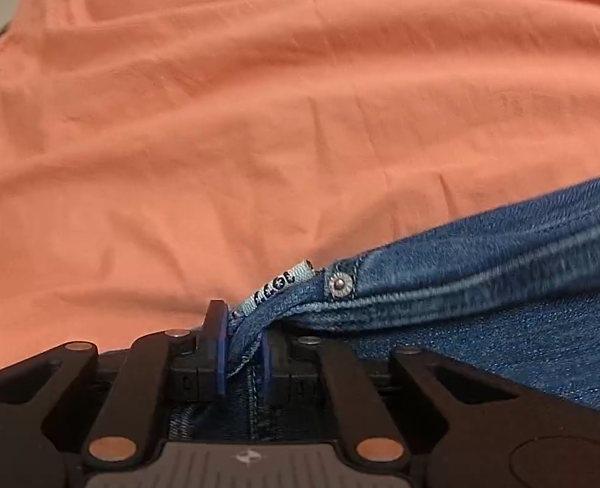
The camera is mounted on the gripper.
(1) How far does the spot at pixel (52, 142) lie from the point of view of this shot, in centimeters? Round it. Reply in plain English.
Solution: The spot at pixel (52, 142) has a depth from the camera of 25 cm.
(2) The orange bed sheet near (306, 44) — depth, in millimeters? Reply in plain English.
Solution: The range from the camera to the orange bed sheet near (306, 44) is 215 mm.
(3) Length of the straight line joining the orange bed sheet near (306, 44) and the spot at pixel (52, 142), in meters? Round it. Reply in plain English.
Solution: The distance separating the orange bed sheet near (306, 44) and the spot at pixel (52, 142) is roughly 0.17 m.
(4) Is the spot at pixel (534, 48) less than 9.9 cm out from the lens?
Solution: No
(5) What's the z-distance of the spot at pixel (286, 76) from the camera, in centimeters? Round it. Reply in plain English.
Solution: The camera sees the spot at pixel (286, 76) at a depth of 21 cm.
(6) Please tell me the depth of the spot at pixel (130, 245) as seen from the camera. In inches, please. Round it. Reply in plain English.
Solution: Seen from the camera, the spot at pixel (130, 245) lies at a depth of 8 in.
